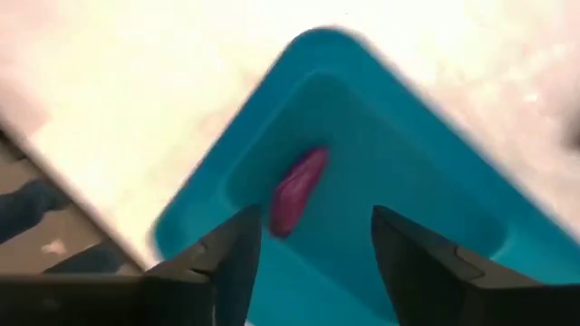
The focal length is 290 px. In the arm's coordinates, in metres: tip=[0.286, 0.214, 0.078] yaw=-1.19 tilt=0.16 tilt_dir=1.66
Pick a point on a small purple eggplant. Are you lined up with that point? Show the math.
Small purple eggplant: at (294, 189)
Spot straight below the gripper: (326, 159)
Offset right in the image: about -0.018 m
Offset up in the image: about -0.018 m
Image right, in the arm's axes = (cos(yaw), sin(yaw)) = (cos(-1.19), sin(-1.19)) = (0.372, -0.928)
Image up, in the arm's axes = (-sin(yaw), cos(yaw)) = (0.928, 0.372)
Move = offset right * image right + offset up * image up = -0.018 * (0.372, -0.928) + (-0.018) * (0.928, 0.372) = (-0.023, 0.010) m
New position = tip + move = (0.286, 0.214) + (-0.023, 0.010) = (0.263, 0.224) m
Distance to move = sqrt((-0.023)^2 + 0.010^2) = 0.025 m
Lined up (within 0.02 m)? 0.025 >= 0.02, so no
